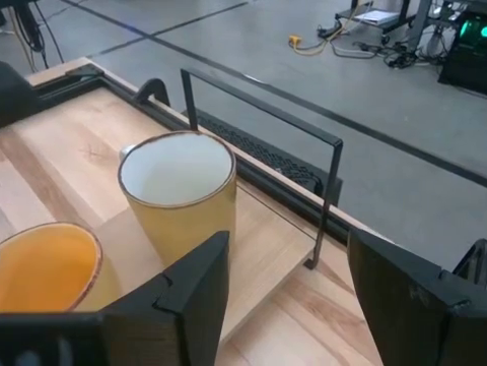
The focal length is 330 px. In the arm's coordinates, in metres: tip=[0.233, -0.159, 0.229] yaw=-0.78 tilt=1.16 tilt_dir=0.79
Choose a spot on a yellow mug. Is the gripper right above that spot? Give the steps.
Yellow mug: pixel (177, 174)
Where the gripper would land: below the picture
Gap right in the picture ~ -0.074 m
Gap up in the picture ~ 0.131 m
Picture right, in the arm's axes = (cos(yaw), sin(yaw)) = (cos(-0.78), sin(-0.78)) = (0.711, -0.703)
Picture up, in the arm's axes = (-sin(yaw), cos(yaw)) = (0.703, 0.711)
Move = gap right * picture right + gap up * picture up = -0.074 * (0.711, -0.703) + 0.131 * (0.703, 0.711) = (0.039, 0.145) m
Target = tip + move = (0.233, -0.159) + (0.039, 0.145) = (0.272, -0.014) m
Distance to move = sqrt(0.039**2 + 0.145**2) = 0.150 m
Lined up (within 0.02 m)? 0.150 >= 0.02, so no
